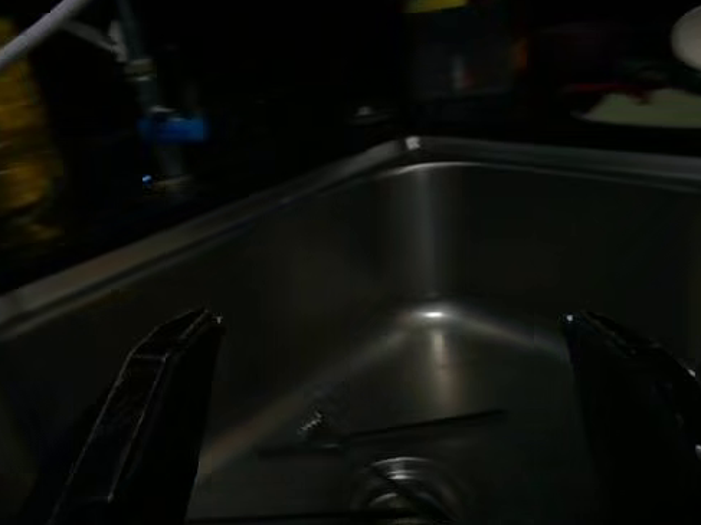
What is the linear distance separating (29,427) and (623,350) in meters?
0.42

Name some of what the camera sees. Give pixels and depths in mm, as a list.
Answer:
- round drain [399, 524]: 463 mm

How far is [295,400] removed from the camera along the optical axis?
564 mm

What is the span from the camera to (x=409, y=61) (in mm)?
711

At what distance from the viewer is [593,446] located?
89mm

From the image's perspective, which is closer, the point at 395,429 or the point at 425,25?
the point at 395,429

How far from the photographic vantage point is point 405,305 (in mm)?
630

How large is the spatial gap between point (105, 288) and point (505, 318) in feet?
1.25

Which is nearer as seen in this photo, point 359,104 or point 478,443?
point 478,443

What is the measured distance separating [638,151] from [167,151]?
0.41 m

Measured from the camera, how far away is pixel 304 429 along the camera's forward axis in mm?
542

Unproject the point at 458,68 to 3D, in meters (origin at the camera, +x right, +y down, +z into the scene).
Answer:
(0.132, -0.237, 0.709)

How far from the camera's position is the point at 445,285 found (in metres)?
0.62

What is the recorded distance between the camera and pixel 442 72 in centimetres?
71.2

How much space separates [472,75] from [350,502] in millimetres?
509

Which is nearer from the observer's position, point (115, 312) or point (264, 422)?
point (115, 312)

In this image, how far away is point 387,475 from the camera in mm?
499

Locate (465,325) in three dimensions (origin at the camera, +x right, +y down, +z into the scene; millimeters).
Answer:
(122, 66, 617)
